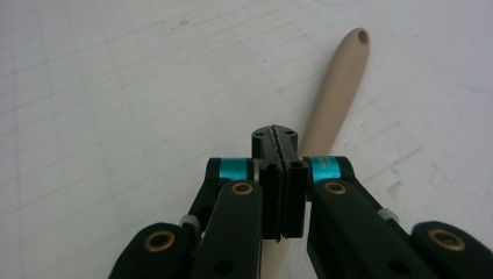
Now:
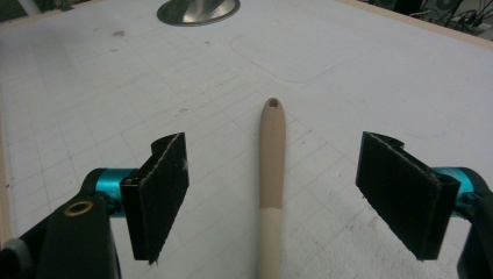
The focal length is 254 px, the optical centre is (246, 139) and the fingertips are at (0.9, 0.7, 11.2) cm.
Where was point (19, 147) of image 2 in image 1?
out of view
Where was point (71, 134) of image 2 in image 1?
[51, 36]
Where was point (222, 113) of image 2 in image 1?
[229, 32]
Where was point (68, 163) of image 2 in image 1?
[41, 68]
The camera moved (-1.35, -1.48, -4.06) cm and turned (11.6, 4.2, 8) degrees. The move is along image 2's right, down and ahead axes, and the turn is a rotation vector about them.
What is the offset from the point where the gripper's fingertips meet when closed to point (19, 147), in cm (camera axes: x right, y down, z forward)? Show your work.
In image 1: out of view, so can't triangulate
Depth ≈ 24.4 cm
Right of the camera ≈ -22.1 cm
Down from the camera ≈ 0.8 cm
Offset = (right, down, depth) - fingertips = (-22.1, 0.8, 24.4) - (0.9, 0.7, 11.2) = (-23.0, 0.1, 13.2) cm
Would closing now pinch that exact spot? no
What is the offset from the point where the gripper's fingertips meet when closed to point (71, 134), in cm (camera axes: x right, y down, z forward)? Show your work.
In image 1: (51, 36)
Lens distortion: small
With the camera's turn undone = (51, 36) rotated by (-11.6, -4.2, -8) degrees = (21, 117)
Shift in x = 21 - 71 = -50 px
Pixels from centre = 21 - 246 = -225 px
Depth = (focal length * move right - pixels from centre * move ahead) / shift = (254 * (-1.35) - (-225) * (-4.06)) / (-50) = (-342.9 - 913.5) / (-50) = -1256.4 / (-50) = 25.1 cm
Right of the camera = (x - centre x) * depth / focal length = (71 - 246) * 25.1 / 254 = -17.3 cm
Down from the camera = (y - centre y) * depth / focal length = (134 - 139) * 25.1 / 254 = -0.5 cm
Offset = (right, down, depth) - fingertips = (-17.3, -0.5, 25.1) - (0.9, 0.7, 11.2) = (-18.2, -1.2, 13.9) cm
Would closing now pinch that exact spot? no
